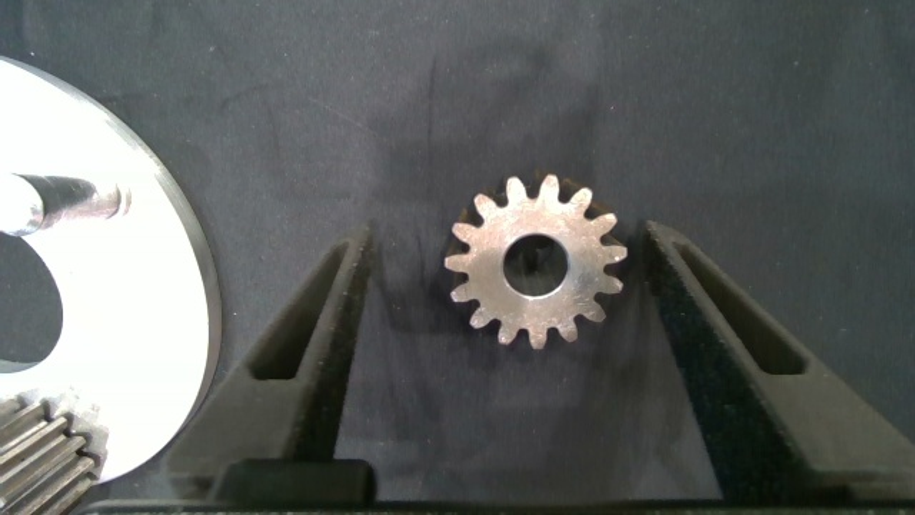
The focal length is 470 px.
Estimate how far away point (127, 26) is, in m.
0.122
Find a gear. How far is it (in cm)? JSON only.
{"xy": [538, 216], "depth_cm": 11.3}
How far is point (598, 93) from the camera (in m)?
0.120
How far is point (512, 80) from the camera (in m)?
0.121
